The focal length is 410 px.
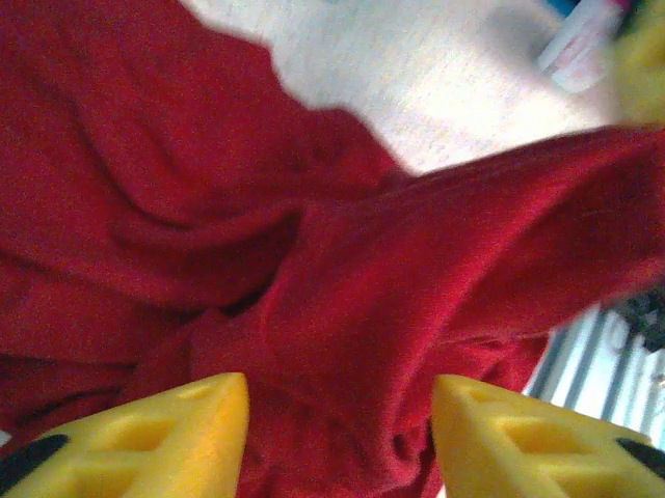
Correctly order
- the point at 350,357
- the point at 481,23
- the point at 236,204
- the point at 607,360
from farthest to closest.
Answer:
the point at 481,23
the point at 607,360
the point at 236,204
the point at 350,357

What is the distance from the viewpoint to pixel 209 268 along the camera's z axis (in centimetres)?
19.9

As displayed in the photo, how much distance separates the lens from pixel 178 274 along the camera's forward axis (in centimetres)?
19.6

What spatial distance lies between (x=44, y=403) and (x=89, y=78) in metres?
0.180

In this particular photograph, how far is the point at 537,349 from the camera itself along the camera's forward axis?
0.909 ft

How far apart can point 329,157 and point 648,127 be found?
189 mm

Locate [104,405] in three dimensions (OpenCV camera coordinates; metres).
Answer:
(-0.097, 0.067, 0.171)

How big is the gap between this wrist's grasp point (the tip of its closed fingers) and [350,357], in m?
0.025

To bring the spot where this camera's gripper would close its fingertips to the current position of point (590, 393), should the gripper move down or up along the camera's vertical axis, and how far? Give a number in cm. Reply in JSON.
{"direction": "down", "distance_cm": 7.2}

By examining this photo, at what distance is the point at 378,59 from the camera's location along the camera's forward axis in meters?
0.363

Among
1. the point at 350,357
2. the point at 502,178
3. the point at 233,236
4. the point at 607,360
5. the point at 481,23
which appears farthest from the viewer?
the point at 481,23

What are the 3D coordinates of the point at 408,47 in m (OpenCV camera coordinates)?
(0.073, -0.193, 0.386)

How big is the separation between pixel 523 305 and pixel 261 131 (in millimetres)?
199

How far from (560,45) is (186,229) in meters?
0.421

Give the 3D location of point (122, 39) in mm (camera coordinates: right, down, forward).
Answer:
(-136, -135, 258)

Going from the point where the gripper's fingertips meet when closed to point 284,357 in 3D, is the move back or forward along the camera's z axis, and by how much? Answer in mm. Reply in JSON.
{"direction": "forward", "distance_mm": 36}

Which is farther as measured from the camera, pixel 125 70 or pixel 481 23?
pixel 481 23

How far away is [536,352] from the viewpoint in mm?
276

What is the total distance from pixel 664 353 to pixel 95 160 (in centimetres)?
44.0

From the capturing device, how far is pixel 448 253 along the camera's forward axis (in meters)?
0.097

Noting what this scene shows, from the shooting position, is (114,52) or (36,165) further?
(114,52)

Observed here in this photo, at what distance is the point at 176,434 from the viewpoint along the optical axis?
0.066 m

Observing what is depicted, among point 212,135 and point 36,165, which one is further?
point 212,135

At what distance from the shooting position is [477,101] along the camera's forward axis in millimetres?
387

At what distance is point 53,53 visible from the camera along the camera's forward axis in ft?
0.769

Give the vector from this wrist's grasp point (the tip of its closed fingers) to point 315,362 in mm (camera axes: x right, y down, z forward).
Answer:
(-7, 1, 32)

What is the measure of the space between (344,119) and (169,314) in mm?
163
